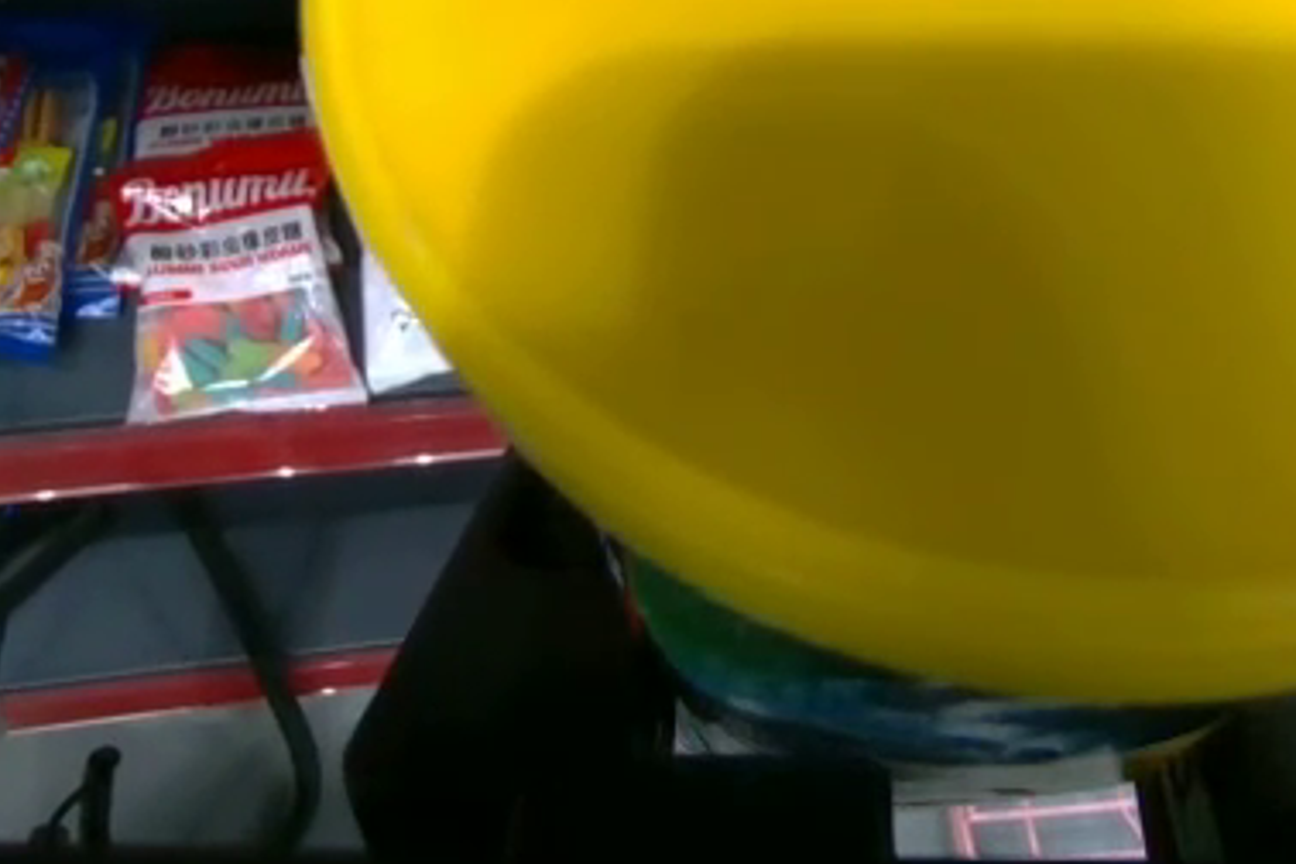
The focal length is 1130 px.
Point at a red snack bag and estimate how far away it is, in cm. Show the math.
Location: (234, 324)
Edges: (214, 149), (247, 411)
Size in pixels = √((247 − 214)² + (411 − 149)²) = 264 px
Real size ≈ 16.3 cm
Depth = focal length × real size ÷ size in pixels = 1130 × 16.3 ÷ 264 = 69.8 cm
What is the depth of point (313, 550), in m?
1.003
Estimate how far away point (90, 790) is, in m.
0.926
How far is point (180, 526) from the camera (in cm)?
99.2
